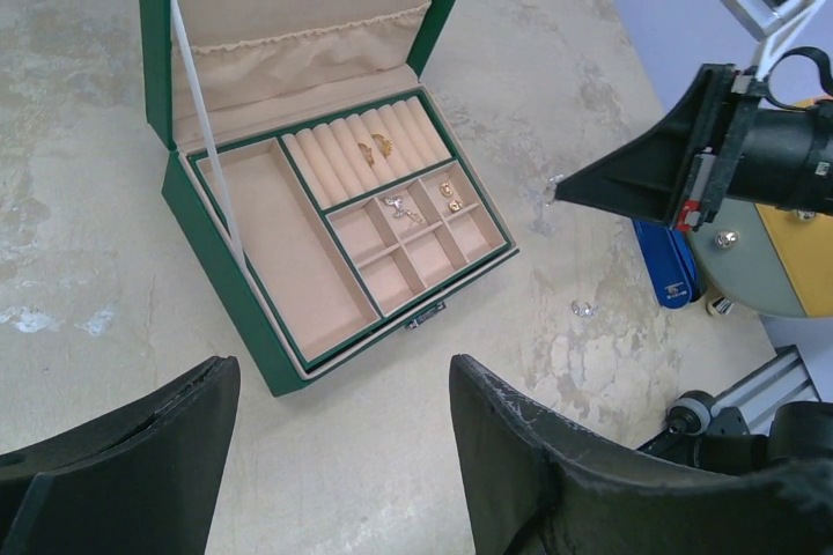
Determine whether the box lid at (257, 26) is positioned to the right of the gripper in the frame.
No
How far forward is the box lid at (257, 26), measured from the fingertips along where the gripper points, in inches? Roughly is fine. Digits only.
9
